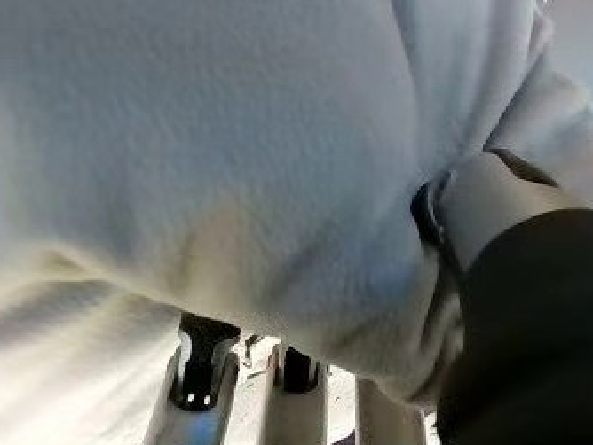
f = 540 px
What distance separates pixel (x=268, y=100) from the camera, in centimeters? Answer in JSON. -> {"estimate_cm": 6.8}
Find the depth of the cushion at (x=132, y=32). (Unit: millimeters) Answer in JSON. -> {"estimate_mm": 67}
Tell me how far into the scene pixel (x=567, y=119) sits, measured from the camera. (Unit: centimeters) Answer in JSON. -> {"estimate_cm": 9.5}
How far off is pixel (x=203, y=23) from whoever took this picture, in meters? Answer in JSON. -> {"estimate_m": 0.067}
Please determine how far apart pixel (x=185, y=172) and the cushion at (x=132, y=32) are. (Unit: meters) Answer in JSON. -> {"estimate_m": 0.017}
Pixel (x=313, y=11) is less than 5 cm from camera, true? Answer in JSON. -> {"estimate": false}
